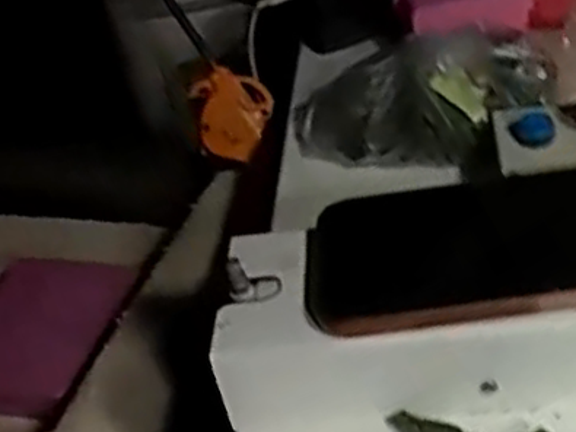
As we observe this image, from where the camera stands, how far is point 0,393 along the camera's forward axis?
569 mm

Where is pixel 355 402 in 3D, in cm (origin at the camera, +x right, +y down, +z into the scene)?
(2.7, 7.3, 37.7)

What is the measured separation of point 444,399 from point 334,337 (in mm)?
53

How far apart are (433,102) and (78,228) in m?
0.345

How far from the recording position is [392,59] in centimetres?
49.3

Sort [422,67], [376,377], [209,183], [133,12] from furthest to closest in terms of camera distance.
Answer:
[133,12] → [209,183] → [422,67] → [376,377]

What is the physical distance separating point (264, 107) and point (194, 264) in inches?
4.71

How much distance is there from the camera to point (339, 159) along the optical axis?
516 mm

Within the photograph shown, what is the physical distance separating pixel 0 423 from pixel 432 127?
0.331 meters

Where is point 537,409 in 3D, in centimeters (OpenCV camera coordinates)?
(9.8, 7.6, 36.9)

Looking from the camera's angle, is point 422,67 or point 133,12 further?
point 133,12

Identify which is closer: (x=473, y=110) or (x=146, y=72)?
(x=473, y=110)

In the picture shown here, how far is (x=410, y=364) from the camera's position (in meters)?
0.360

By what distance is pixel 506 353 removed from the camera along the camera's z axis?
1.166 ft

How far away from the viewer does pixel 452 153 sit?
0.495 m

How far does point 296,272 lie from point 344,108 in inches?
5.78

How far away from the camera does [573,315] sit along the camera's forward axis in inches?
13.61

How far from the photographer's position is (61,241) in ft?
2.368

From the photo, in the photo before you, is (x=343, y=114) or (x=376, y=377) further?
(x=343, y=114)

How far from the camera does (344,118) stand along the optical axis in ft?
1.674

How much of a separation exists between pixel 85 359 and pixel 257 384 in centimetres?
20.6

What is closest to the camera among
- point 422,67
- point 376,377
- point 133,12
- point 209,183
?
point 376,377

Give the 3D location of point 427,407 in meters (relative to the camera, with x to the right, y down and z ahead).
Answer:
(0.055, 0.075, 0.374)
